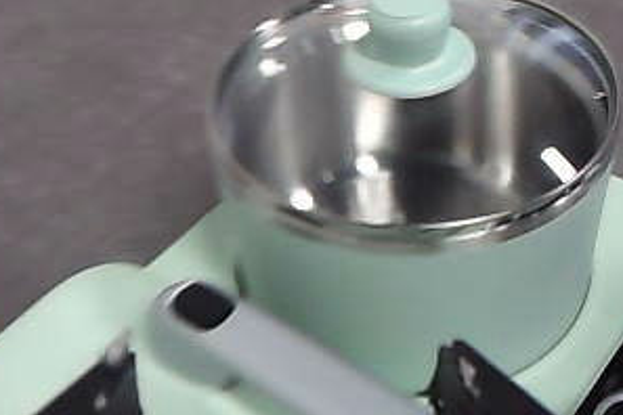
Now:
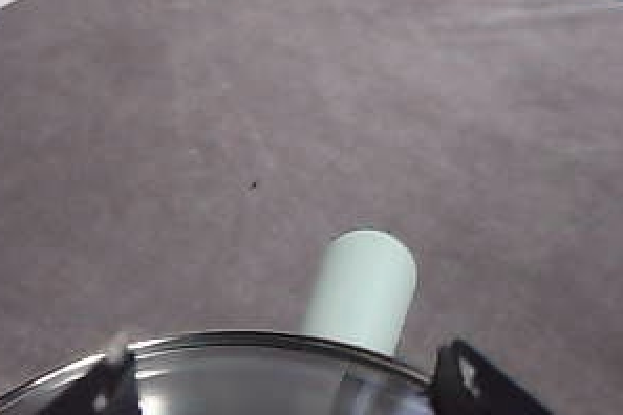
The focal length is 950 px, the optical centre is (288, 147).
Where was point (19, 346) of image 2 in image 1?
hidden
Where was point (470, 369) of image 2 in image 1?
on the gripper
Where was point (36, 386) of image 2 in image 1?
[309, 8]
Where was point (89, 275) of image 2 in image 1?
hidden
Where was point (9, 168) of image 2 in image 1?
out of view
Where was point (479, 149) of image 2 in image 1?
out of view
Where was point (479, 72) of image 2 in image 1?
out of view
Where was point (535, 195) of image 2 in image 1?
out of view
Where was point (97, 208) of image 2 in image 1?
out of view
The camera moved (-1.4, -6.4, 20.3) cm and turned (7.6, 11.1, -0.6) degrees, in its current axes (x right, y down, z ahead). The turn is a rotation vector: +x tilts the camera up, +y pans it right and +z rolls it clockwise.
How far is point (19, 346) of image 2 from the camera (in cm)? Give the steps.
Same point in image 1: hidden, so can't triangulate
Depth by eye ≈ 43.6 cm
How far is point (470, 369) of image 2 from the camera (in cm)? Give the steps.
Same point in image 1: it moves with the camera, so can't triangulate
Depth by eye ≈ 10.8 cm
